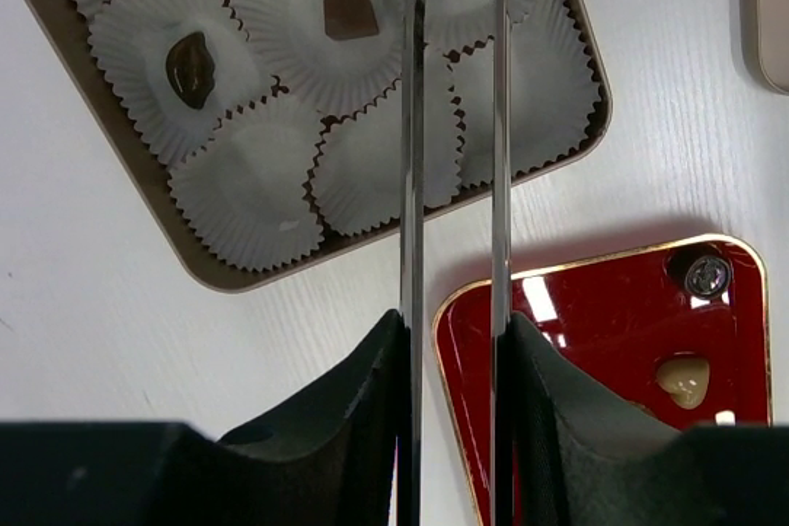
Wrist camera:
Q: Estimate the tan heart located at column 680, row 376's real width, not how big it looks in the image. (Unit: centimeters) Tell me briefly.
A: Close to 2.6 cm.
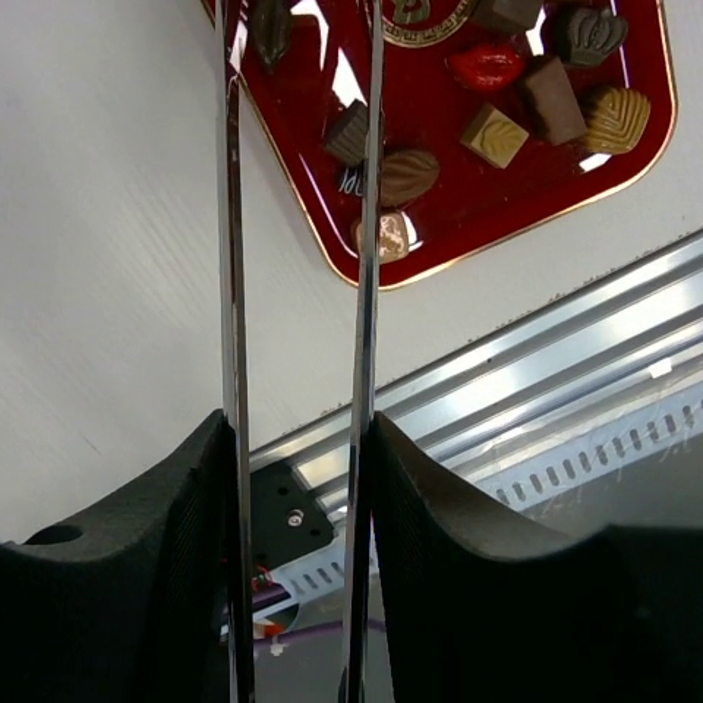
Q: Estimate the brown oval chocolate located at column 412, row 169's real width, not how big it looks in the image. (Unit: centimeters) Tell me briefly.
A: Close to 2.6 cm.
